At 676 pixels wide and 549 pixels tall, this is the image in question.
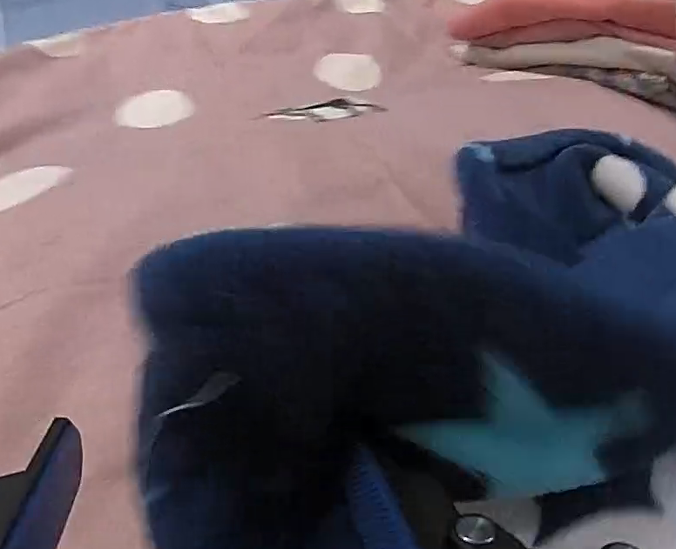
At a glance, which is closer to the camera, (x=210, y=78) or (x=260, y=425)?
(x=260, y=425)

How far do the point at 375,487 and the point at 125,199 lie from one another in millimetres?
202

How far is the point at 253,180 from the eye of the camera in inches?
9.85

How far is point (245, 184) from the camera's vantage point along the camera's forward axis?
0.812 ft

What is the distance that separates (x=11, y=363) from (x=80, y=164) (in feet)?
0.56

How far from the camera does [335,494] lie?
0.361 ft

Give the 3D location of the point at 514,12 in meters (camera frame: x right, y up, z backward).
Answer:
(0.177, 0.240, -0.443)

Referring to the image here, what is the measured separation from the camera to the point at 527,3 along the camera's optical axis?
0.43 meters

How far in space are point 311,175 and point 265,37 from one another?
338 millimetres

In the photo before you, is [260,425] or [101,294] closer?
[260,425]

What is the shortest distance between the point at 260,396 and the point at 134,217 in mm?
164

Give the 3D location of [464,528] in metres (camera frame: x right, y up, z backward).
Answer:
(0.022, -0.040, -0.078)

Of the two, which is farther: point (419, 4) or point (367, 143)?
point (419, 4)

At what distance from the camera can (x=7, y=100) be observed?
0.37m

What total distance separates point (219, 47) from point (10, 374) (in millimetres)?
429

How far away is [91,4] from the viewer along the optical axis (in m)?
0.58

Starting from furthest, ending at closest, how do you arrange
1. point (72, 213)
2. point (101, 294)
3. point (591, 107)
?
point (591, 107) > point (72, 213) > point (101, 294)

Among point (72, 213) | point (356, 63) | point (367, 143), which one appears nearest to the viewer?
point (72, 213)

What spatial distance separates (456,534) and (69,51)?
0.55 m

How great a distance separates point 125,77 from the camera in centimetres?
45.3

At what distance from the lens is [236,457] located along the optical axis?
3.87 inches

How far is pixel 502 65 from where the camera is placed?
50.0 centimetres

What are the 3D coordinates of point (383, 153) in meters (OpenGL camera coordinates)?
(0.024, 0.060, -0.265)
